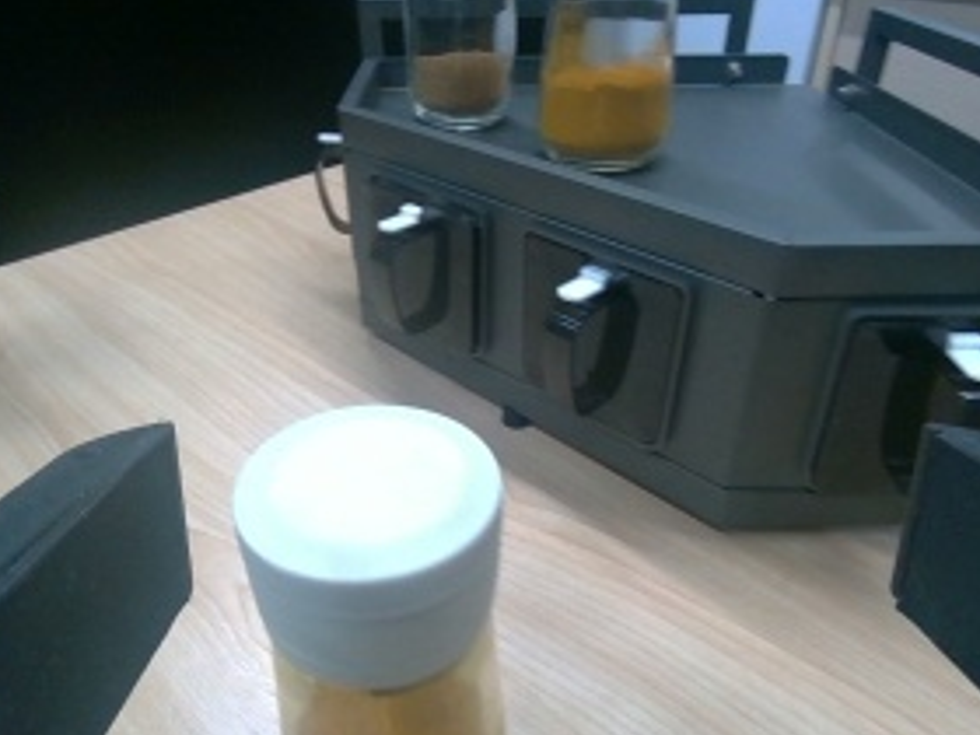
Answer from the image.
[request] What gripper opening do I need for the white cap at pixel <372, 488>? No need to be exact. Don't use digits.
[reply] Five centimetres.
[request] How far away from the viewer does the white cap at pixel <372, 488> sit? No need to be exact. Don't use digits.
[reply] Sixteen centimetres.
